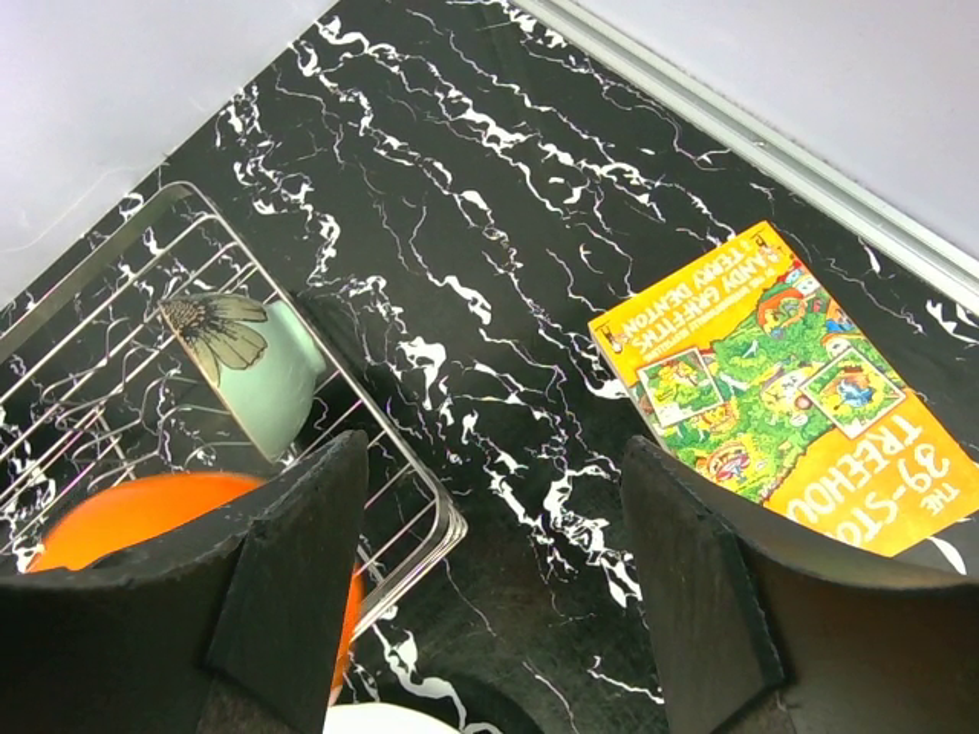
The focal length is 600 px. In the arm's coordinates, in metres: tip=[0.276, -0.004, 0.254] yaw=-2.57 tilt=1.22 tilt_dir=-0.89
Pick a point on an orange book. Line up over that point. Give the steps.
Orange book: pixel (745, 367)
Going straight down, the gripper lands at: (611, 529)
Error right in the picture ≈ 0.088 m
Error up in the picture ≈ 0.087 m
Picture right, in the arm's axes = (cos(yaw), sin(yaw)) = (cos(-2.57), sin(-2.57)) = (-0.841, -0.541)
Picture up, in the arm's axes = (-sin(yaw), cos(yaw)) = (0.541, -0.841)
Move = error right × picture right + error up × picture up = 0.088 × (-0.841, -0.541) + 0.087 × (0.541, -0.841) = (-0.027, -0.121) m
Goal = tip + move = (0.276, -0.004) + (-0.027, -0.121) = (0.249, -0.125) m
Distance to move = √((-0.027)² + (-0.121)²) = 0.124 m
Lined up before the move (within 0.02 m)? 0.124 ≥ 0.02, so no
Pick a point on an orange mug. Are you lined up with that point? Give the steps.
Orange mug: pixel (130, 513)
Going straight down, the gripper lands at: (611, 529)
Error right in the picture ≈ -0.116 m
Error up in the picture ≈ -0.011 m (measured parallel to the ground, though from here the point appears above the landing spot)
Picture right, in the arm's axes = (cos(yaw), sin(yaw)) = (cos(-2.57), sin(-2.57)) = (-0.841, -0.541)
Picture up, in the arm's axes = (-sin(yaw), cos(yaw)) = (0.541, -0.841)
Move = error right × picture right + error up × picture up = -0.116 × (-0.841, -0.541) + (-0.011) × (0.541, -0.841) = (0.092, 0.072) m
Goal = tip + move = (0.276, -0.004) + (0.092, 0.072) = (0.368, 0.068) m
Distance to move = √(0.092² + 0.072²) = 0.117 m
Lined up (within 0.02 m)? 0.117 ≥ 0.02, so no
